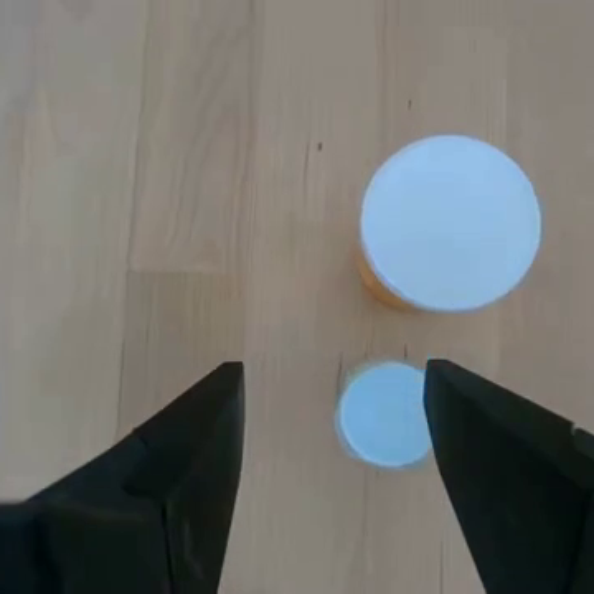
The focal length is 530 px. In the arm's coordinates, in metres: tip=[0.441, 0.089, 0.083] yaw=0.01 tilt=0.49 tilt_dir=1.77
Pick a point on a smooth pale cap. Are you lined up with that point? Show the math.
Smooth pale cap: pixel (451, 213)
Going straight down, the gripper lands at: (347, 379)
Gap right in the image ≈ 0.026 m
Gap up in the image ≈ 0.041 m
Image right, in the arm's axes = (cos(yaw), sin(yaw)) = (cos(0.01), sin(0.01)) = (1.000, 0.010)
Image up, in the arm's axes = (-sin(yaw), cos(yaw)) = (-0.010, 1.000)
Move = gap right * image right + gap up * image up = 0.026 * (1.000, 0.010) + 0.041 * (-0.010, 1.000) = (0.026, 0.041) m
Target = tip + move = (0.441, 0.089) + (0.026, 0.041) = (0.467, 0.130) m
Length of the move = sqrt(0.026^2 + 0.041^2) = 0.049 m
Lined up (within 0.02 m)? 0.049 >= 0.02, so no
